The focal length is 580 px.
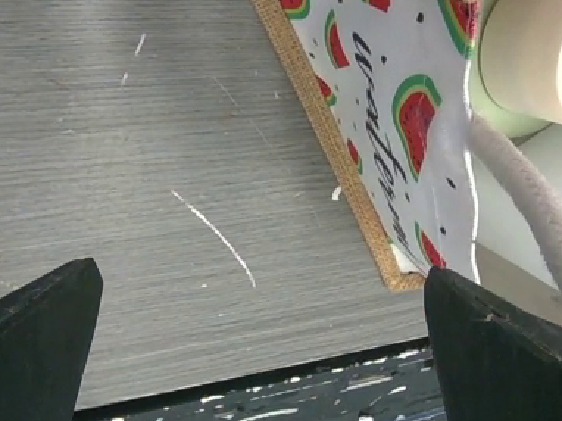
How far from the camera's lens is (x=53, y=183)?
0.901 feet

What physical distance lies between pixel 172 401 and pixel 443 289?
25.7 centimetres

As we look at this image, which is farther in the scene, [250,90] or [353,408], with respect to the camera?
[353,408]

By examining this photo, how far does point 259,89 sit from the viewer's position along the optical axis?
29.7 cm

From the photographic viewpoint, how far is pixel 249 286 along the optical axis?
338 mm

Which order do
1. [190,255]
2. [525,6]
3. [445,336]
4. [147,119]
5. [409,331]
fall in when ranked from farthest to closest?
[409,331], [190,255], [147,119], [525,6], [445,336]

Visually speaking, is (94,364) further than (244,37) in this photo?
Yes

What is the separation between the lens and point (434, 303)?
5.59 inches

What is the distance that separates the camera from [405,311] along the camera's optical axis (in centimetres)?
39.1

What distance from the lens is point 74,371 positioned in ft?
0.426

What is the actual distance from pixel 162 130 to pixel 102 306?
101 millimetres

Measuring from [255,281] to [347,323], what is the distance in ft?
0.251

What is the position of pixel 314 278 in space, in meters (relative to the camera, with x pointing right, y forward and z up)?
(0.020, 0.353, -0.042)

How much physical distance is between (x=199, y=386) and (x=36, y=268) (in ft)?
0.411

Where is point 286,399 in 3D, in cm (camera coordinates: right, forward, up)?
(0.3, 37.9, -12.4)

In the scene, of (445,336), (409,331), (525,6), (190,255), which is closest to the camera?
(445,336)

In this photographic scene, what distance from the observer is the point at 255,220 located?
323 mm

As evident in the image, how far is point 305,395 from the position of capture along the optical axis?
0.384 m

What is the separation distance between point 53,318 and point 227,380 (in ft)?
0.837

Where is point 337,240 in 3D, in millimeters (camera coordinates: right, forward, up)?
(34, 350, -18)

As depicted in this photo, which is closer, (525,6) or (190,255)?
(525,6)

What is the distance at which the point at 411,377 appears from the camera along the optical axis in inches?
16.40

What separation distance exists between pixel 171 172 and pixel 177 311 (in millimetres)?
82
